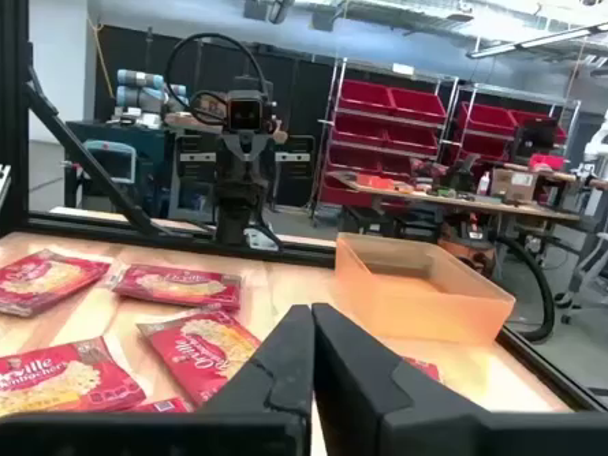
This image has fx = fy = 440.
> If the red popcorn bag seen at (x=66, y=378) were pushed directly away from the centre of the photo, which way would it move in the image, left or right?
Left
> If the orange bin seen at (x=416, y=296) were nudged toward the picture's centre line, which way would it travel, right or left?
Left
